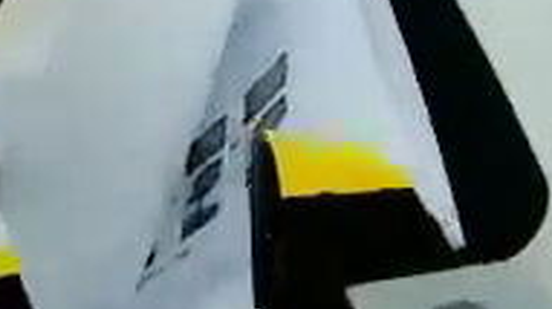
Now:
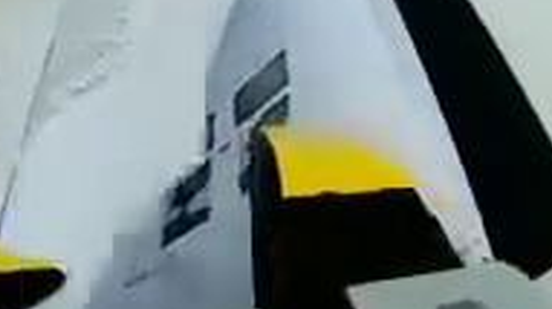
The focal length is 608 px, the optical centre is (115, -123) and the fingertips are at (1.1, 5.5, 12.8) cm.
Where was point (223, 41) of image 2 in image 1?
[231, 42]
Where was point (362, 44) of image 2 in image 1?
[358, 45]
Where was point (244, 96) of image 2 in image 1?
[252, 96]
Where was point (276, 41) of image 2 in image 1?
[280, 43]
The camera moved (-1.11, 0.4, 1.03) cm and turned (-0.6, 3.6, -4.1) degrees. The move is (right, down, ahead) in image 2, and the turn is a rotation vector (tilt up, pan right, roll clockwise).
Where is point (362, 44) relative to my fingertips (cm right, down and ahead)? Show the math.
Match in image 1: (358, 45)
Lens distortion: large, but it has little effect on this depth
With the camera's turn undone = (358, 45) rotated by (0.6, -3.6, 4.1) degrees = (302, 50)
Disparity in x = 302 - 362 = -60 px
Pixels from centre = 302 - 115 = 187 px
Depth = (focal length * move right - pixels from centre * move ahead) / disparity = (608 * (-1.11) - 187 * 1.03) / (-60) = (-674.88 - 192.61) / (-60) = -867.49 / (-60) = 14.5 cm
Right of the camera ~ 6.4 cm
Down from the camera ~ 4.4 cm
Offset = (right, down, depth) - fingertips = (6.4, 4.4, 14.5) - (1.1, 5.5, 12.8) = (5.3, -1.1, 1.7) cm
Would closing now pinch that exact spot? no
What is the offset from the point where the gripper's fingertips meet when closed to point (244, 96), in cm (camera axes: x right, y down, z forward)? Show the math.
Match in image 1: (252, 96)
Lens distortion: large, but it has little effect on this depth
With the camera's turn undone = (252, 96) rotated by (0.6, -3.6, 4.1) degrees = (197, 94)
Disparity in x = 197 - 244 = -47 px
Pixels from centre = 197 - 115 = 82 px
Depth = (focal length * move right - pixels from centre * move ahead) / disparity = (608 * (-1.11) - 82 * 1.03) / (-47) = (-674.88 - 84.46) / (-47) = -759.34 / (-47) = 16.2 cm
Right of the camera ~ 3.6 cm
Down from the camera ~ 6.3 cm
Offset = (right, down, depth) - fingertips = (3.6, 6.3, 16.2) - (1.1, 5.5, 12.8) = (2.5, 0.8, 3.4) cm
Would closing now pinch that exact spot? no
